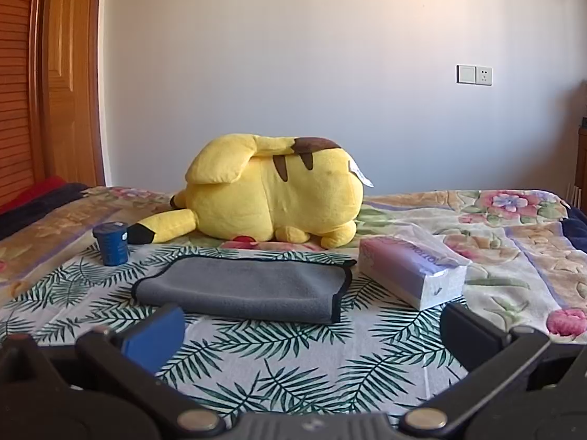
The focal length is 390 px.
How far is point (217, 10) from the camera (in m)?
1.674
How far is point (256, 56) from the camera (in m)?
1.725
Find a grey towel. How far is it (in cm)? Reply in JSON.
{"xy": [221, 286], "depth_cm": 54.7}
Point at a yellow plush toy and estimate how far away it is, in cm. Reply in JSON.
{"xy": [293, 190], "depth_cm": 79.3}
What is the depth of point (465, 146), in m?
1.708
